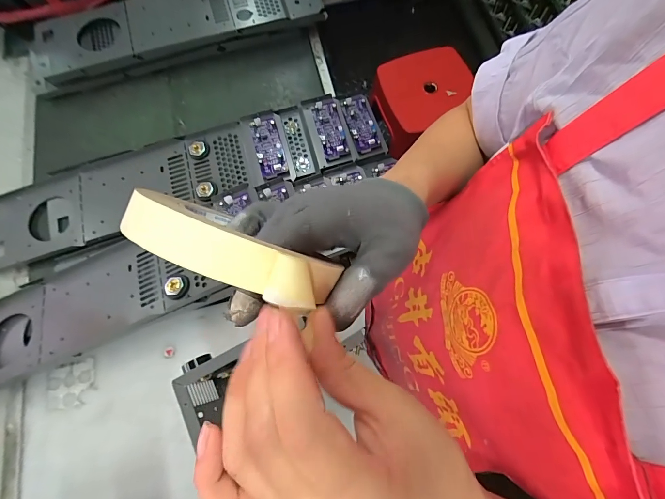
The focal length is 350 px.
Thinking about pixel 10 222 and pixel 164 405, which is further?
pixel 10 222

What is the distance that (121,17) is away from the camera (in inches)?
29.28

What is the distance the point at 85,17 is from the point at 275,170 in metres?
0.576

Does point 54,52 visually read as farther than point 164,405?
Yes

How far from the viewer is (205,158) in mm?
650

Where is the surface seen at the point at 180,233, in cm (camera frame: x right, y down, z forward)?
(-6.3, -0.7, 15.1)

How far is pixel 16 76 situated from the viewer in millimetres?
814

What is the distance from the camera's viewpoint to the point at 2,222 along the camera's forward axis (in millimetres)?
684

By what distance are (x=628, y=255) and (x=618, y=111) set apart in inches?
3.22

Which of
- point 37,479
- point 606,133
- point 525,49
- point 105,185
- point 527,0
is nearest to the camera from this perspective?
point 606,133

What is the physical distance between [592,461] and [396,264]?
0.153 metres

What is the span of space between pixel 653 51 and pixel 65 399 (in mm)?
813

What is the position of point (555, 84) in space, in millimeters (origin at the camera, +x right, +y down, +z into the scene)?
(143, -105, 211)

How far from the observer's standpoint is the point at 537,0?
1.098 metres

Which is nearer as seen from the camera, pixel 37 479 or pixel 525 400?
pixel 525 400

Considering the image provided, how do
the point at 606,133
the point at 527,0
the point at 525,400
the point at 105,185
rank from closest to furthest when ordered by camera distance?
1. the point at 606,133
2. the point at 525,400
3. the point at 105,185
4. the point at 527,0

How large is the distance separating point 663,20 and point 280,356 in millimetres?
250

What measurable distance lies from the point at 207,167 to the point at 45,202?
31.6 cm

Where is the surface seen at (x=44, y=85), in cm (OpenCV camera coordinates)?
(-59.0, -34.1, 73.8)

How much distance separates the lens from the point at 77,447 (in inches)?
22.56

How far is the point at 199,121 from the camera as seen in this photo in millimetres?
727

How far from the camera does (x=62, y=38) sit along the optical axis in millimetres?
741

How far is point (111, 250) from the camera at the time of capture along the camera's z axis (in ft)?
2.011
